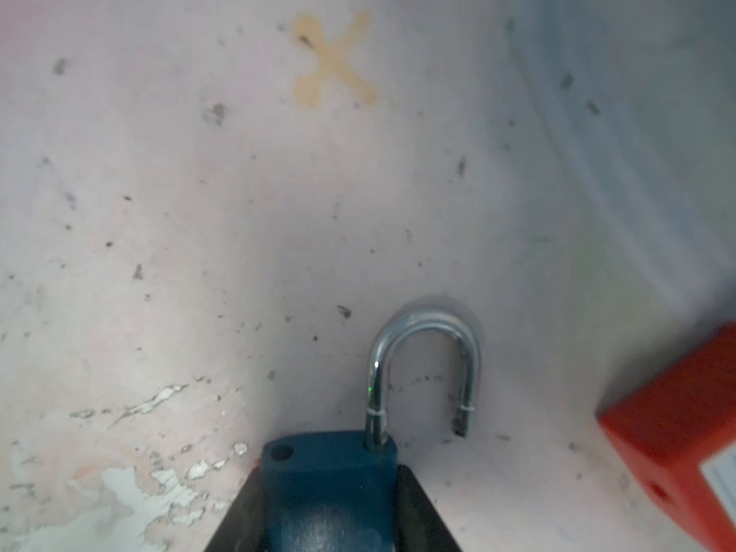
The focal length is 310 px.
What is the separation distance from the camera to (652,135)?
9.0 centimetres

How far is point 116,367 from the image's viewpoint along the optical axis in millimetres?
79

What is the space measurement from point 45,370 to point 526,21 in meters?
0.15

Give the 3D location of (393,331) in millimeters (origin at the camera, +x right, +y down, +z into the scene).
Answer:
(6, 15, 88)

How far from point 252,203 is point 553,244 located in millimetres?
80

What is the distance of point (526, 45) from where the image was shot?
0.08 meters

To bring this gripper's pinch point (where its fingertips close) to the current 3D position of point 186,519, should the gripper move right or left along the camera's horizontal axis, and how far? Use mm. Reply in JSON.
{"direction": "left", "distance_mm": 46}

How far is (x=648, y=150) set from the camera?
9.0 centimetres

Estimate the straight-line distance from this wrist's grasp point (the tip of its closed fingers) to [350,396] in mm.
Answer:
26

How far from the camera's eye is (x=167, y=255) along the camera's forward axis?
0.252 feet

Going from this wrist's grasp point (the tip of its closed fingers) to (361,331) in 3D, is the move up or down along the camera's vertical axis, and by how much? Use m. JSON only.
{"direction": "up", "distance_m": 0.043}

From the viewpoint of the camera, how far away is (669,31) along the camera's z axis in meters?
0.09

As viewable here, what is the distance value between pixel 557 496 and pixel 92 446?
0.15 m

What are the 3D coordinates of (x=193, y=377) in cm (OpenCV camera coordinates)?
(-5.1, 2.8, 8.2)

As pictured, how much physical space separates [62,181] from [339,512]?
10.7cm

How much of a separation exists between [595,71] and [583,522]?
0.12 metres

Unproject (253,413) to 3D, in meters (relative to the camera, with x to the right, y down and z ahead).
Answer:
(-0.035, 0.038, 0.086)

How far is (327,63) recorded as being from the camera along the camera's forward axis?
0.252ft

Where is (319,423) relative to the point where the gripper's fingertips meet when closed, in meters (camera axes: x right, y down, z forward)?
(-0.002, -0.016, 0.001)

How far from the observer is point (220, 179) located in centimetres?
7.6

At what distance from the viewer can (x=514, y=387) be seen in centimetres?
9.5

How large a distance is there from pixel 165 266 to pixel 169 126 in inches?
1.28
